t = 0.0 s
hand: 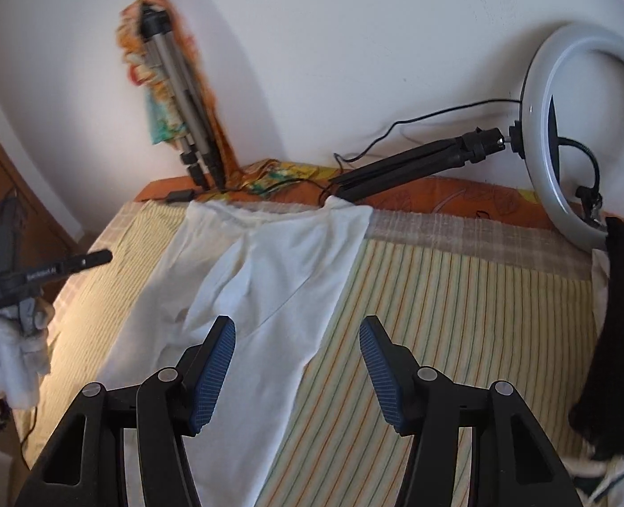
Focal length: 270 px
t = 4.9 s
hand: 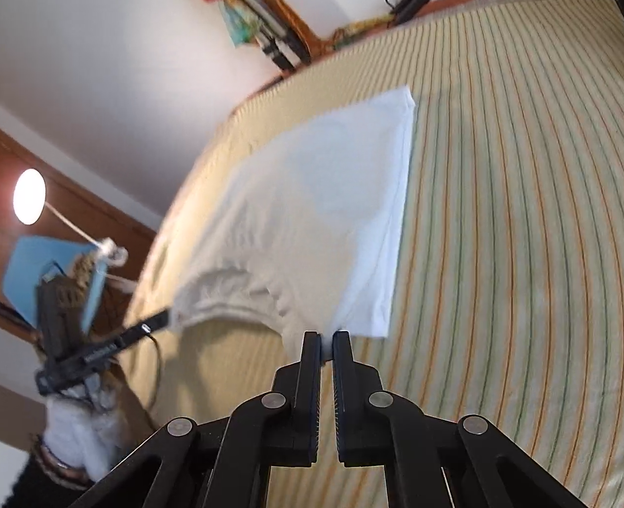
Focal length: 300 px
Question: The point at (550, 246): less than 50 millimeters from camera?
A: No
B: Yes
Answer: A

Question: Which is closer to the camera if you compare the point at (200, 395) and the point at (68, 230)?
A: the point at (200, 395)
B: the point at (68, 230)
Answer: A

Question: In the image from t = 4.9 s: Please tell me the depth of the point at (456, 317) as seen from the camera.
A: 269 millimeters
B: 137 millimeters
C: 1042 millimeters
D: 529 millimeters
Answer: B

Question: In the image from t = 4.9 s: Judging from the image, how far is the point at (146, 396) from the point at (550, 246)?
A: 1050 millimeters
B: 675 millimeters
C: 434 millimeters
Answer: C

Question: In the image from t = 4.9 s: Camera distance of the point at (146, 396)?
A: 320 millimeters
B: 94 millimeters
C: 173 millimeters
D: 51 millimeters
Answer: A

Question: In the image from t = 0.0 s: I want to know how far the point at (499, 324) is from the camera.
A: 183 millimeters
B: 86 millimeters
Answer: A

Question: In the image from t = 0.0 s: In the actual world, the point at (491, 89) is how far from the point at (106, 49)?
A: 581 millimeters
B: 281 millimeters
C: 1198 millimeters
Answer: A

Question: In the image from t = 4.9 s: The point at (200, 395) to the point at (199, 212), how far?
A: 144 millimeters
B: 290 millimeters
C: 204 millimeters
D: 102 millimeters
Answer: B

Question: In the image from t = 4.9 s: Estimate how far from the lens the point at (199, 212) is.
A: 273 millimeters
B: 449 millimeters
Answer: B

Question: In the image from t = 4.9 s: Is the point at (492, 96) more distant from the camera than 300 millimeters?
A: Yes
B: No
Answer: B

